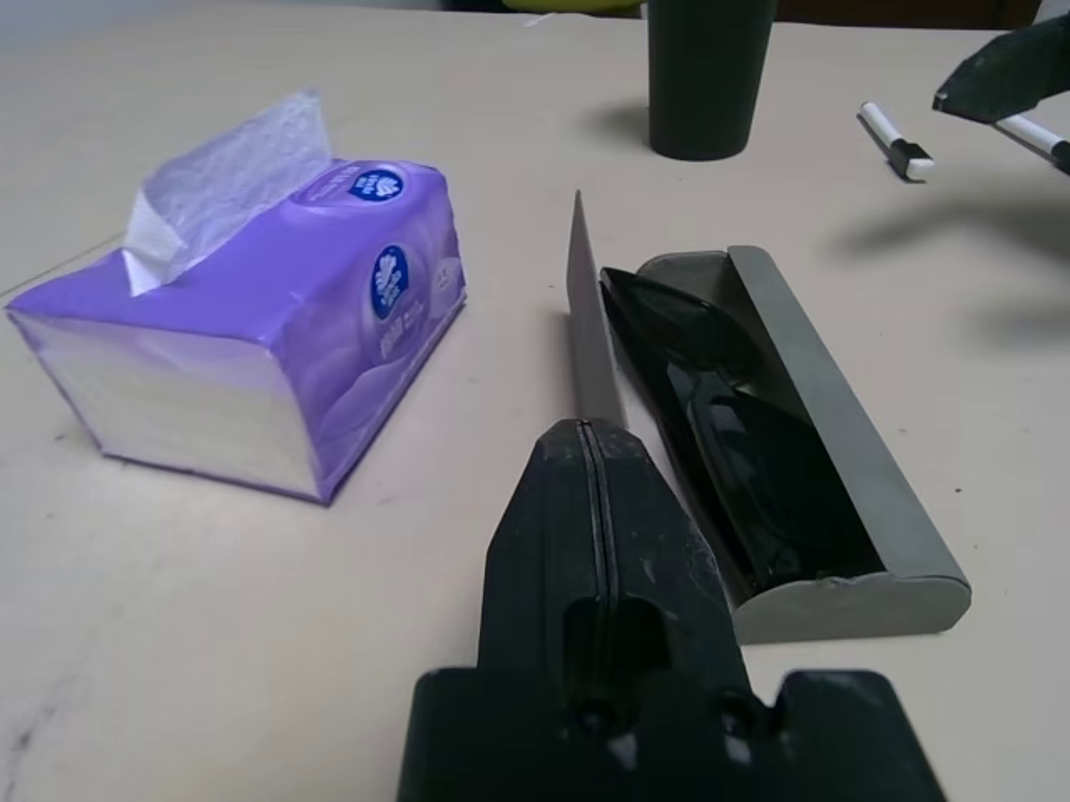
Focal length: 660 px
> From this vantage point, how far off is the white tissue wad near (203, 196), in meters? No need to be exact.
0.21 meters.
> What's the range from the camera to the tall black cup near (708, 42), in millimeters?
350 millimeters.
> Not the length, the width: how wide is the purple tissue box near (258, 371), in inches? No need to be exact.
3 inches.
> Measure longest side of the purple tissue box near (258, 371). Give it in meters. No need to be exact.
0.14 meters.
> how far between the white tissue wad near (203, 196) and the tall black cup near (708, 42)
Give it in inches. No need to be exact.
11 inches.
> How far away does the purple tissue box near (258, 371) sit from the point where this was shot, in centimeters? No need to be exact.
18 centimeters.
